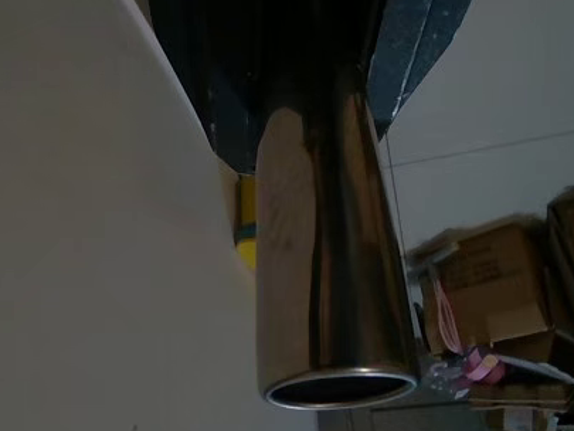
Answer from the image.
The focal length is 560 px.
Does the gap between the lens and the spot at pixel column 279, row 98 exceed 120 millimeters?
No
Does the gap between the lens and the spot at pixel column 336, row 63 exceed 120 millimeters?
No
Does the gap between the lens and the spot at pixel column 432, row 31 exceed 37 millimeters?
Yes
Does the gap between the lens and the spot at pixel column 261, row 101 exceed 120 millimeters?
No
